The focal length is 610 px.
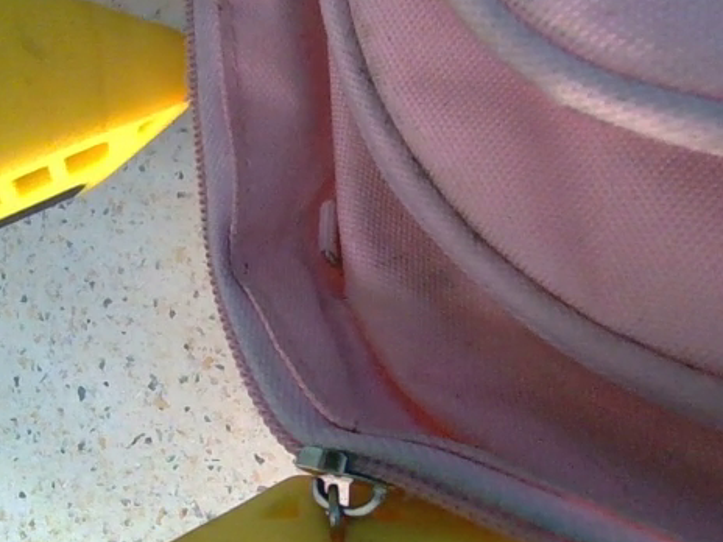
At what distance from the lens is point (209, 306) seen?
6.52 inches

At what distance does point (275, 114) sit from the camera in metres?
0.11

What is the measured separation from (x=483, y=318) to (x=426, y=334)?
10 millimetres

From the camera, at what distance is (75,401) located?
0.585 feet

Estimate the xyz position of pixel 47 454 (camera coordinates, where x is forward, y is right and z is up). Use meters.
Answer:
(0.180, -0.096, -0.056)

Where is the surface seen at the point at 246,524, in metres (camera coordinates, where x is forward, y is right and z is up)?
(0.074, -0.014, -0.031)

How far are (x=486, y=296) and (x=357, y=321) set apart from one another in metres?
0.02

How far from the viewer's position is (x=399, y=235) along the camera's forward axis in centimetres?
11.2

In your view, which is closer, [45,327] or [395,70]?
[395,70]

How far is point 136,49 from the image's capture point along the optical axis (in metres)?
0.12

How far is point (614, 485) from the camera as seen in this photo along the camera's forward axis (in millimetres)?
99

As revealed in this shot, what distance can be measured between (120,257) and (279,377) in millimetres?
103

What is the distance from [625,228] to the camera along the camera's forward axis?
0.09m

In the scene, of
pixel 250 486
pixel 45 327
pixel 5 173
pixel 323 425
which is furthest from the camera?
pixel 45 327

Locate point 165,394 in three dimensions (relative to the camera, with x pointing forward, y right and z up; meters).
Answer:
(0.167, -0.055, -0.035)

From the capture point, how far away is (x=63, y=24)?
12.0 cm

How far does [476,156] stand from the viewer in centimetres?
10.2

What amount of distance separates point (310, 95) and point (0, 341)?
5.62 inches

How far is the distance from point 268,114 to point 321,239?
0.03m

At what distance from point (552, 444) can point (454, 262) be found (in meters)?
0.03

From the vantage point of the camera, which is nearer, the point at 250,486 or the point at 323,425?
the point at 323,425

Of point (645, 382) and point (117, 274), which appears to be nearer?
point (645, 382)

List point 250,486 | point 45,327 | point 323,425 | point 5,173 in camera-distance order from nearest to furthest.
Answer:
1. point 323,425
2. point 5,173
3. point 250,486
4. point 45,327
